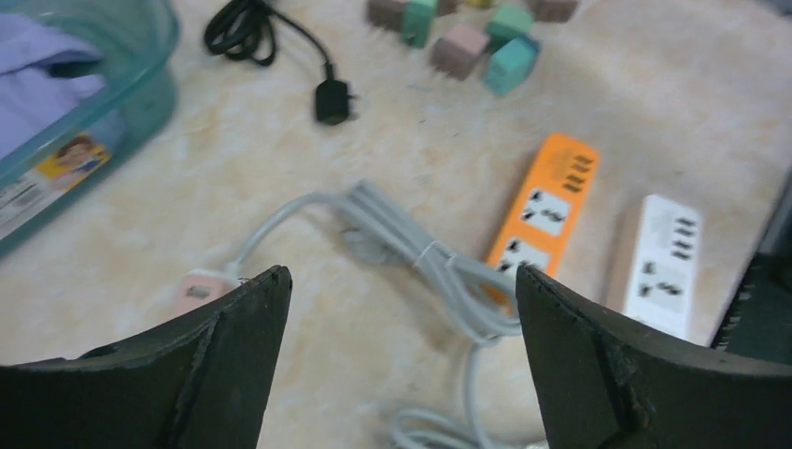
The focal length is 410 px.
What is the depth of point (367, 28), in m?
0.421
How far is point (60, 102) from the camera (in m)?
0.318
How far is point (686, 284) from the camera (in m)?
0.304
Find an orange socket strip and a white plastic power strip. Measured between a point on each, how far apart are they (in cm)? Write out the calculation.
Orange socket strip: at (534, 233), depth: about 31.1 cm
White plastic power strip: at (656, 261), depth: about 31.0 cm
Offset in the image plane: about 9.7 cm
Depth offset = 31.1 - 31.0 = 0.1 cm
Distance = sqrt(offset in the image plane^2 + depth offset^2) = sqrt(9.7^2 + 0.1^2) = 9.7 cm
